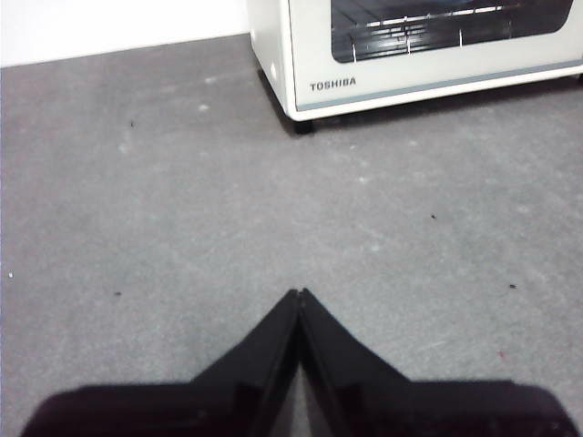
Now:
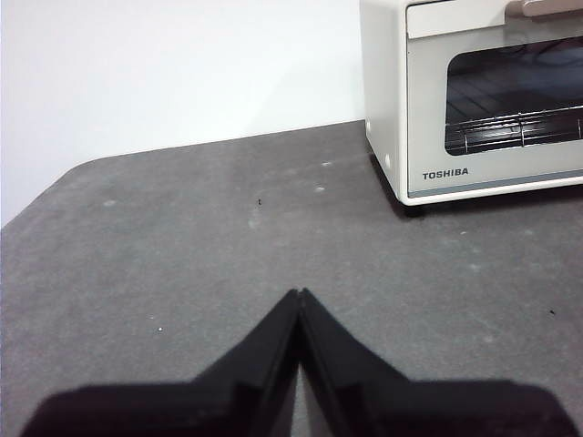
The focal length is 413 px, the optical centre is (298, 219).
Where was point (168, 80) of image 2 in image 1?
out of view
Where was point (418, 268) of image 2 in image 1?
[308, 184]
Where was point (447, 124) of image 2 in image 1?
[333, 29]
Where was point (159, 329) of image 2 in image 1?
[10, 275]
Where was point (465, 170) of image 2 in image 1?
[353, 80]
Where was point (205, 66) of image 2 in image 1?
out of view
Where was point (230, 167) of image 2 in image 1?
[96, 85]
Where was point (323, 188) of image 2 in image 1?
[207, 107]
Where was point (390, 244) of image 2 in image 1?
[280, 162]
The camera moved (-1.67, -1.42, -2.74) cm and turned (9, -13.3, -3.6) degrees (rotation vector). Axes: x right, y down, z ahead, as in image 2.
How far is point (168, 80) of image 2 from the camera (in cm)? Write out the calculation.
In image 1: out of view, so can't triangulate
Depth by eye: about 67.9 cm
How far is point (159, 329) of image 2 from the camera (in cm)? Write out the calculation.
In image 1: (10, 275)
Lens distortion: small
Without the rotation = (10, 275) rotated by (-9, 13.3, 3.6) degrees = (124, 318)
Disparity in x = 124 - 159 = -35 px
Pixels from centre = 124 - 298 = -174 px
Depth = (focal length * move right - pixels from centre * move ahead) / disparity = (413 * (-1.67) - (-174) * (-2.74)) / (-35) = (-689.71 - 476.76) / (-35) = -1166.47 / (-35) = 33.3 cm
